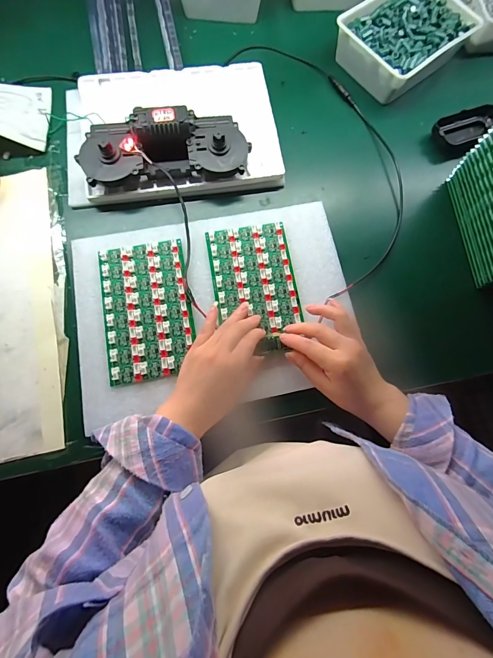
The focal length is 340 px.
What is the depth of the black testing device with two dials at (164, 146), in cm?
45.4
